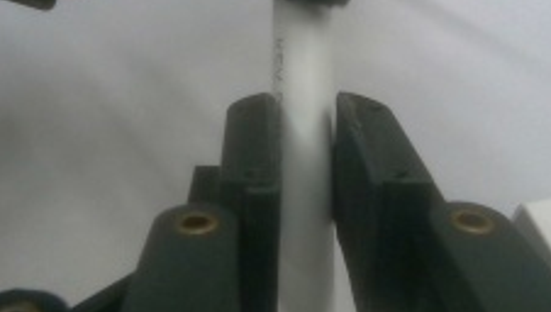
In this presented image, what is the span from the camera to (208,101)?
0.205 metres

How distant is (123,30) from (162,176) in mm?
86

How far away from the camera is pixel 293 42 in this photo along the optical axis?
9.7 cm

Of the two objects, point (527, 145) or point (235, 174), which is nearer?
point (235, 174)

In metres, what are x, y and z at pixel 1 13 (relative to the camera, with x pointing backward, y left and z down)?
(-0.241, 0.130, -0.067)

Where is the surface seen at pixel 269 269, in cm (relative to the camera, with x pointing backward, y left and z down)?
(-7.4, 0.1, 1.5)

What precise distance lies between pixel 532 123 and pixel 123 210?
15.0 cm

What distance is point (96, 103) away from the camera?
20.4 centimetres

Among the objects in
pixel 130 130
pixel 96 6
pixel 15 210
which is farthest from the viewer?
pixel 96 6

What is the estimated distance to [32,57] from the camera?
22.1 cm

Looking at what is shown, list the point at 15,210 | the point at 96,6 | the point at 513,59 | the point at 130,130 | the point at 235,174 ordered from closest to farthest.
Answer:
1. the point at 235,174
2. the point at 15,210
3. the point at 130,130
4. the point at 513,59
5. the point at 96,6

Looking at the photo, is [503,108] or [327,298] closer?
[327,298]

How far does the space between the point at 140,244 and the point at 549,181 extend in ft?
0.446

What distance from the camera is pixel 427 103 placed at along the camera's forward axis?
205mm

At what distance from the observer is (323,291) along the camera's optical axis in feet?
0.274

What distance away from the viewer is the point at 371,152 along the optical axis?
7.8 cm

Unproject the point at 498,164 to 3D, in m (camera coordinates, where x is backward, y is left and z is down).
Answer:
(-0.187, -0.077, 0.003)

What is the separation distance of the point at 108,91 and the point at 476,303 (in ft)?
0.590

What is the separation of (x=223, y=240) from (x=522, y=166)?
5.98 inches

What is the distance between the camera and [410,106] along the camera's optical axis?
20.3cm

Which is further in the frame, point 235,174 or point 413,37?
point 413,37

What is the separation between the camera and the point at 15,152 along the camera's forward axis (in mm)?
189

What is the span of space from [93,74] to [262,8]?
3.24 inches
